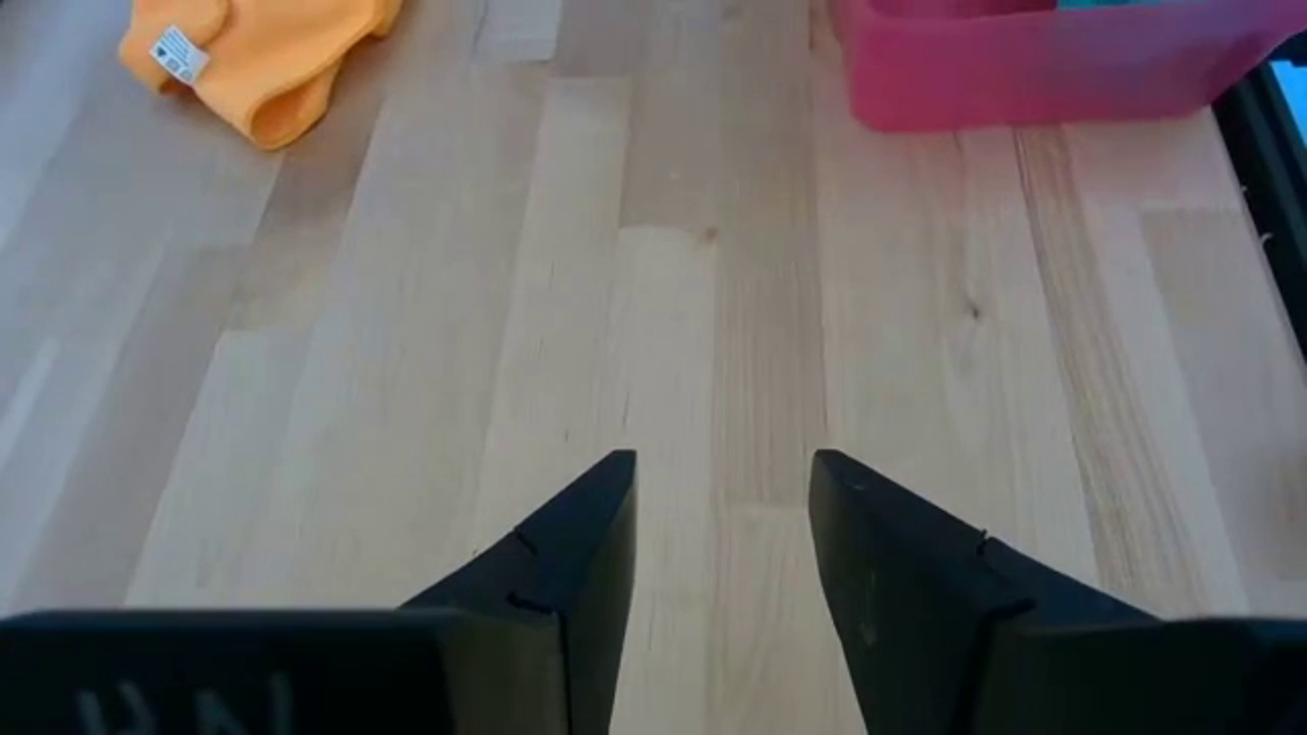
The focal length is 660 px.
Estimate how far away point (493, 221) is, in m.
0.33
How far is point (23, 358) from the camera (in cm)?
31.9
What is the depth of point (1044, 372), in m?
0.27
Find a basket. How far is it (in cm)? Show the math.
Location: (1022, 82)
Edge pixels: (846, 66), (1254, 66)
Size in pixels = 1254 - 846 = 408 px
Actual size ≈ 17.2 cm
Depth = focal length * actual size / size in pixels = 660 * 17.2 / 408 = 27.8 cm
